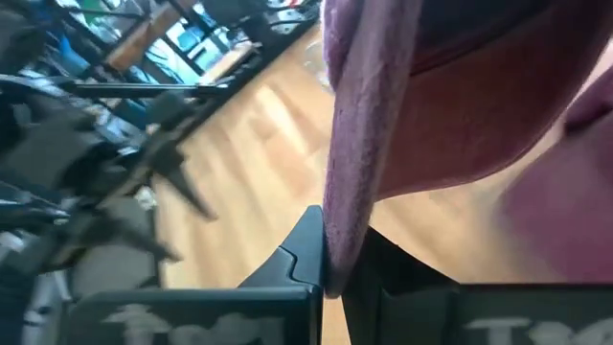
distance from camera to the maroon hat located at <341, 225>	0.077 metres
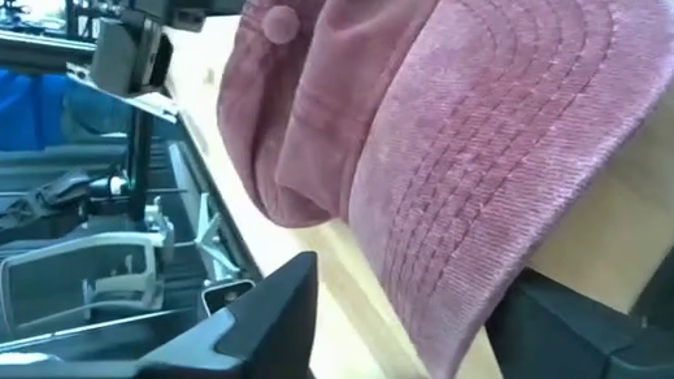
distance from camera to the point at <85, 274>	2.216 metres
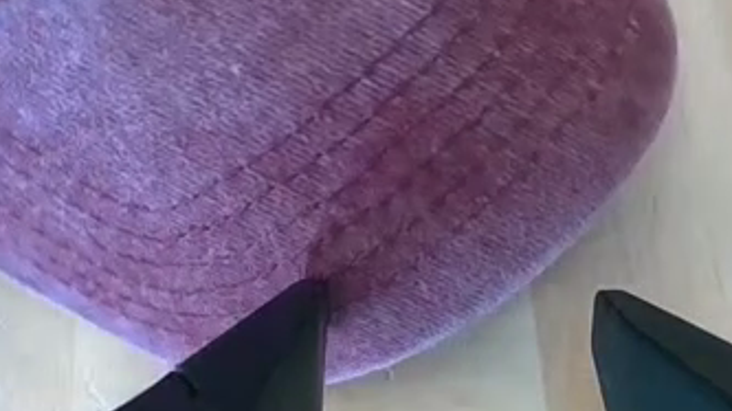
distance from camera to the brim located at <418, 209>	0.116 metres
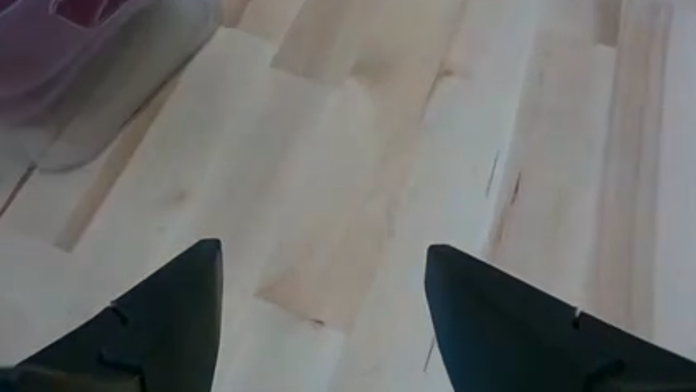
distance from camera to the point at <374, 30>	0.312 metres
